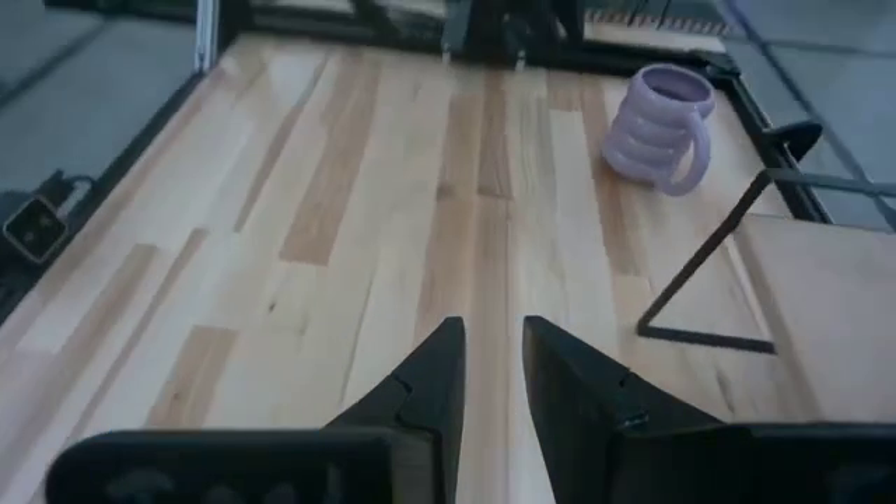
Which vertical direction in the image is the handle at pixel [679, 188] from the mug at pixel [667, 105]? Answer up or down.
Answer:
down
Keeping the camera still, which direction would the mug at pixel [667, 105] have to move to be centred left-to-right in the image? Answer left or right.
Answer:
left
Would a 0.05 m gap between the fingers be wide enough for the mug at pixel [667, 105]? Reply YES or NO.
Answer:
NO
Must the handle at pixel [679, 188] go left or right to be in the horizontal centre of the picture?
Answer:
left
